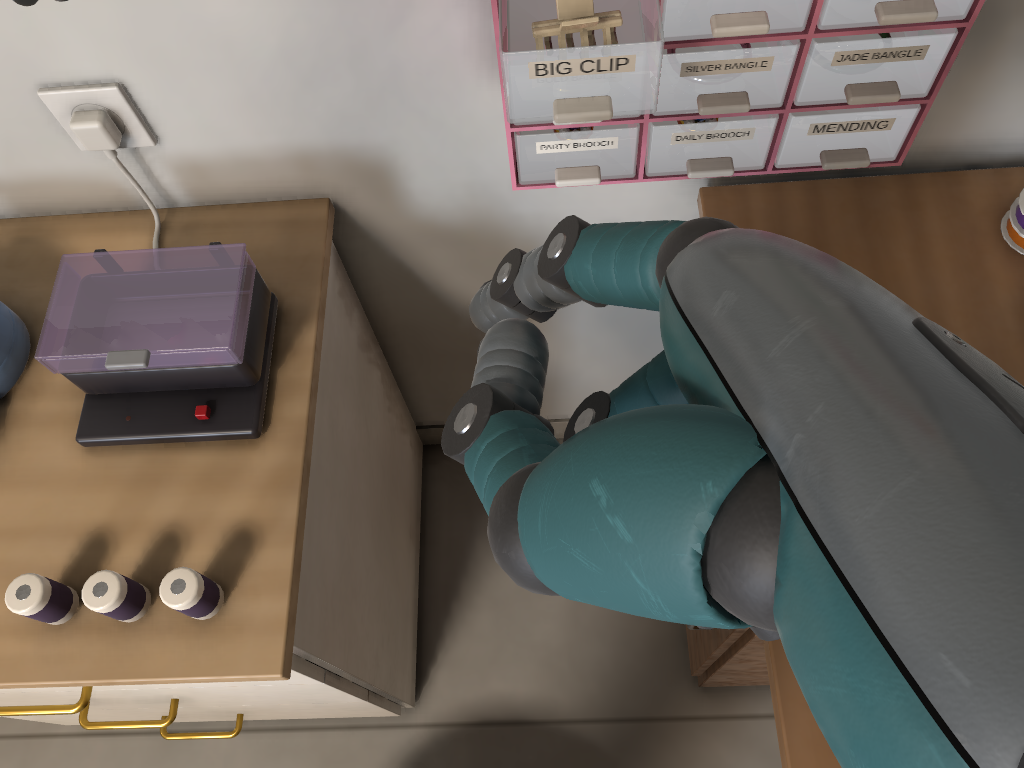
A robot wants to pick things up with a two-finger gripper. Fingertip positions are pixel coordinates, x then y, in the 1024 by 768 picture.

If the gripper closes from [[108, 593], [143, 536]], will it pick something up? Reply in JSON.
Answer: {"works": false, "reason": "finger_hits_object"}

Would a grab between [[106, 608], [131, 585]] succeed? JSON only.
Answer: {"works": false, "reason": "too_narrow"}

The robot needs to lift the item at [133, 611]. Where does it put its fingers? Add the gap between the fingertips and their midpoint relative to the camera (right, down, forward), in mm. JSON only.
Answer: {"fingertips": [[101, 627], [135, 568]], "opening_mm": 56, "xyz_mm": [-357, 193, 748]}

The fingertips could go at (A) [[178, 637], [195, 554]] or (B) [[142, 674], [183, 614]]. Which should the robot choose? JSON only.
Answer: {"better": "A", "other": "finger_hits_object"}

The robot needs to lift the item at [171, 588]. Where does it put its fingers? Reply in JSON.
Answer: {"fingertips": [[175, 624], [211, 566]]}

